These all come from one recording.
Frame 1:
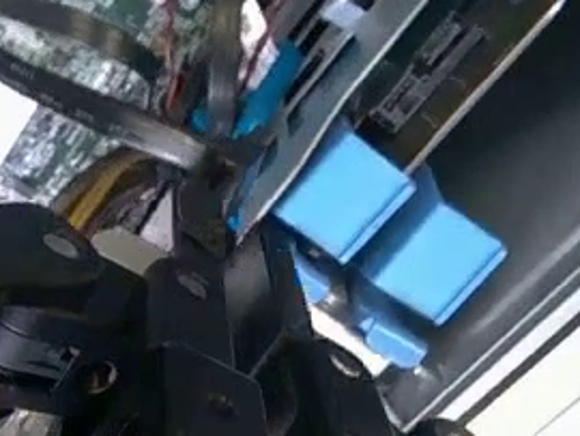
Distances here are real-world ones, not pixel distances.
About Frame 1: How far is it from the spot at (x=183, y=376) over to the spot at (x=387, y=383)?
Around 162 mm.
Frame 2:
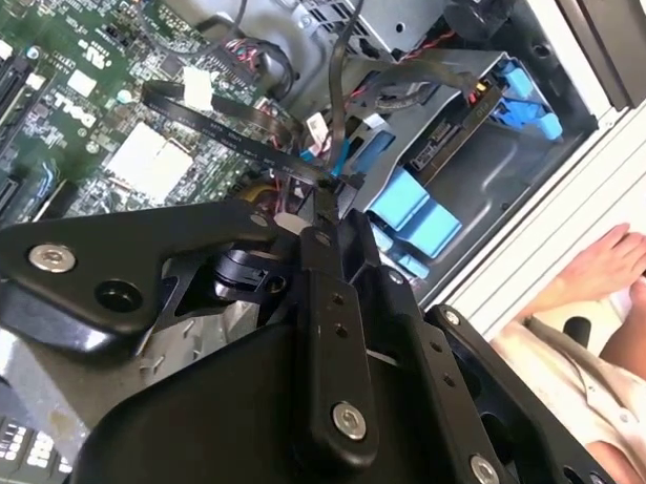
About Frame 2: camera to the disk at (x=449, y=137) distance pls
212 mm, roughly.
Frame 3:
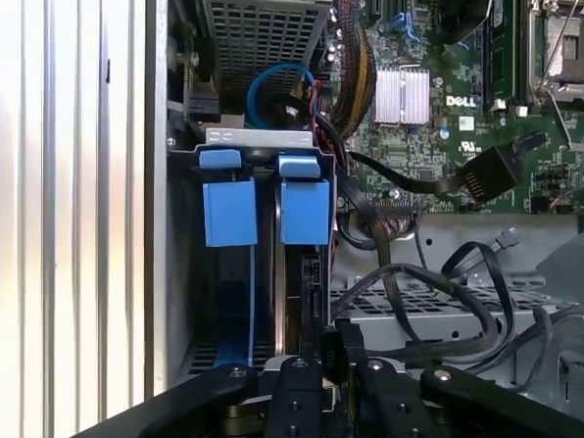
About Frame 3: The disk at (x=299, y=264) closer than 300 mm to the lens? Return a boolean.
true
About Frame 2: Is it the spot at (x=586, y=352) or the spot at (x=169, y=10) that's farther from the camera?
Looks like the spot at (x=586, y=352).
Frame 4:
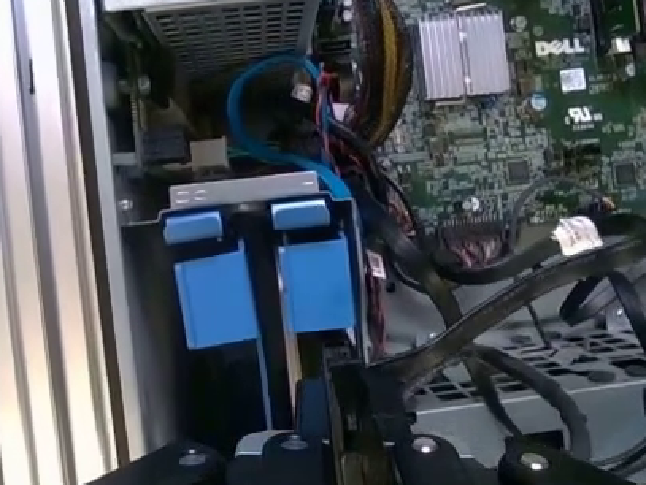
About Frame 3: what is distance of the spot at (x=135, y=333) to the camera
306 mm.
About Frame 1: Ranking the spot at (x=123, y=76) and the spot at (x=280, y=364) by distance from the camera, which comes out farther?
The spot at (x=123, y=76) sits farther back.
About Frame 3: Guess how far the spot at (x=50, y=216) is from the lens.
That's 297 mm.
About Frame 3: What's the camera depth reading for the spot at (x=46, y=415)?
297 mm from the camera.
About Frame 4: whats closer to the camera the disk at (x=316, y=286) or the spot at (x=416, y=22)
The disk at (x=316, y=286), I think.
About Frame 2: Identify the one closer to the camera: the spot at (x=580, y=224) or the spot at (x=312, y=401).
The spot at (x=312, y=401) is closer.
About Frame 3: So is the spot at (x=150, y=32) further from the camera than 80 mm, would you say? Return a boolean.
true
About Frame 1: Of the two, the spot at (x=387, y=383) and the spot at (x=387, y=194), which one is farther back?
The more distant is the spot at (x=387, y=383).
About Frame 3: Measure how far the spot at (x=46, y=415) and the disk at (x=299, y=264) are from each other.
It's about 267 mm.
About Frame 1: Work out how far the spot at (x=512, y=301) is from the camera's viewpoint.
Somewhere near 224 mm.
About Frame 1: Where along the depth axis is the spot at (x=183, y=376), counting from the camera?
About 92 mm.
